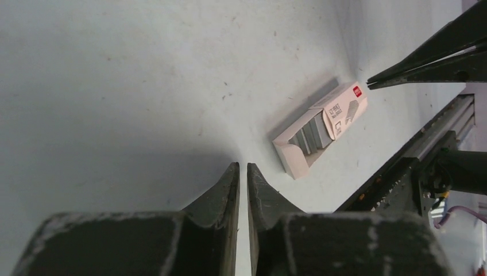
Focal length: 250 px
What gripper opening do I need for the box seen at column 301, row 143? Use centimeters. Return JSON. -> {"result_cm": 3}
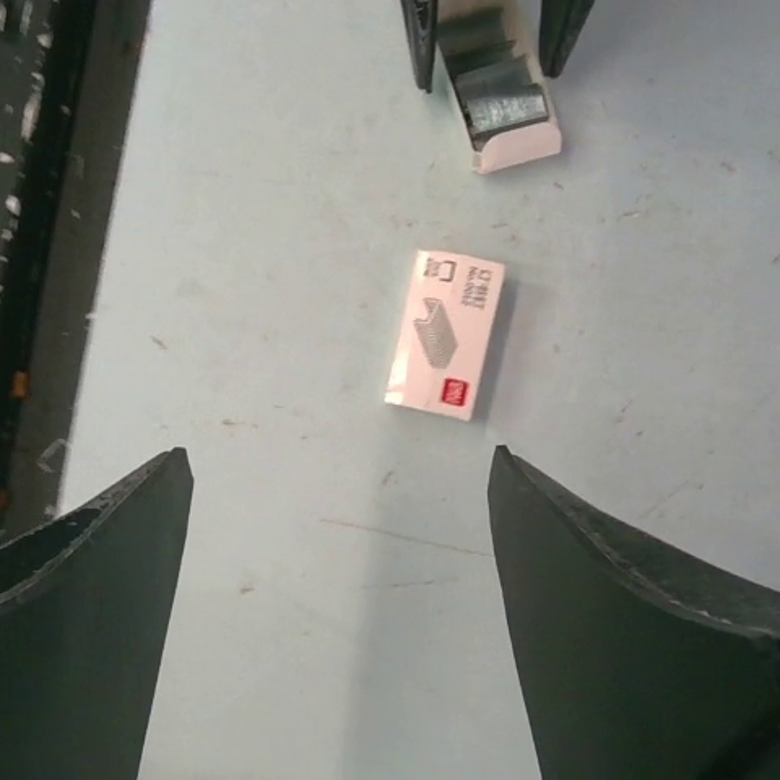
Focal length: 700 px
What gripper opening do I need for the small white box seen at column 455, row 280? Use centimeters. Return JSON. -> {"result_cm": 3}
